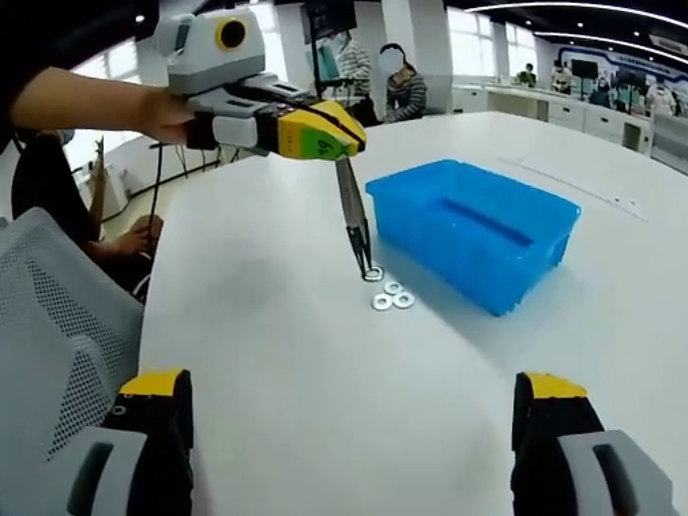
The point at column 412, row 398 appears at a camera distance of 14 cm.
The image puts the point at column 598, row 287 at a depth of 17 cm.
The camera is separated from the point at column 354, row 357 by 17 cm.
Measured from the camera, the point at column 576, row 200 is 29 cm away.
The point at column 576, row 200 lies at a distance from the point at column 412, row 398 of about 35 cm.
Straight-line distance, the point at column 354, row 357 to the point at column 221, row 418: 9 cm.
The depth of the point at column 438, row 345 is 17 cm.
